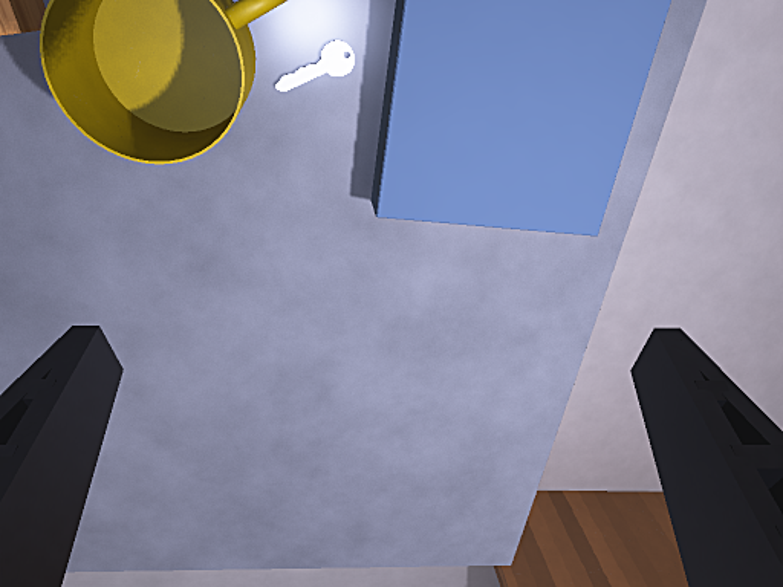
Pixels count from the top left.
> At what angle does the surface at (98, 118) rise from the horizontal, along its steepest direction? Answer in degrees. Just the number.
90
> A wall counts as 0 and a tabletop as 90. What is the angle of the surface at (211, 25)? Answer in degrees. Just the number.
90
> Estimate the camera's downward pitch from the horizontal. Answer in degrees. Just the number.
62
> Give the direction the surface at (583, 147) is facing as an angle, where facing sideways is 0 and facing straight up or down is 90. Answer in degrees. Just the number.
90
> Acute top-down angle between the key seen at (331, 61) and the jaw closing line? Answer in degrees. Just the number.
32
